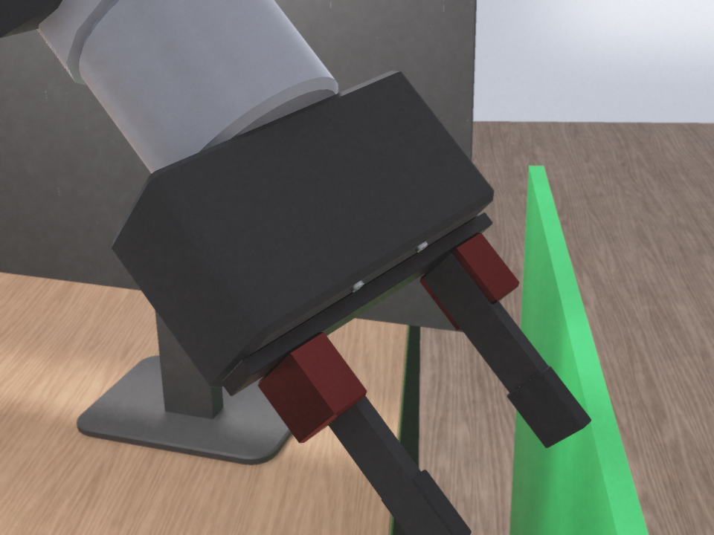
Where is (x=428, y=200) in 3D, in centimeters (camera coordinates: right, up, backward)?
(2.5, 2.4, -36.5)

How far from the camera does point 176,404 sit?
105.8cm

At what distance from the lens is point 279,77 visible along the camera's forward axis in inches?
13.53

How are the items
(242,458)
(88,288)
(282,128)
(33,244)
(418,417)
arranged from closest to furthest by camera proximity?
1. (282,128)
2. (242,458)
3. (33,244)
4. (88,288)
5. (418,417)

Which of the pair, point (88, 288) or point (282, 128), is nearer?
point (282, 128)

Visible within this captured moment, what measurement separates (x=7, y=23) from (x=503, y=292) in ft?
0.65

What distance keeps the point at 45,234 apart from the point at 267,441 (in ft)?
1.03

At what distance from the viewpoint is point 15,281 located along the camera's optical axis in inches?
55.60

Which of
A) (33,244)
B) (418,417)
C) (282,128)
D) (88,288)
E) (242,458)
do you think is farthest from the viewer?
(418,417)

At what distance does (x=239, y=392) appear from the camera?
110.0cm

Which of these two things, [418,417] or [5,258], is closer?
[5,258]

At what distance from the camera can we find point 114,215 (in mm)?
1027

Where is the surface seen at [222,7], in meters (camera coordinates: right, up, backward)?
(-0.045, 0.088, -0.347)

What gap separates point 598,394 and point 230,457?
361mm

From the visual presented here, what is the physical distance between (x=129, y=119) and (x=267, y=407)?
741 mm

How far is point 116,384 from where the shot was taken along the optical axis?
1.12 m

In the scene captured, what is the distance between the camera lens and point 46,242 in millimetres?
1067

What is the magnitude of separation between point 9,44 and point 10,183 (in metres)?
0.14

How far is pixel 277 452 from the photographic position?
1.00 metres

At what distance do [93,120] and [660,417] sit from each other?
1768 millimetres

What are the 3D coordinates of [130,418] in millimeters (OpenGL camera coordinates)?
(-232, -155, -1054)

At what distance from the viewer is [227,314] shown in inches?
12.50
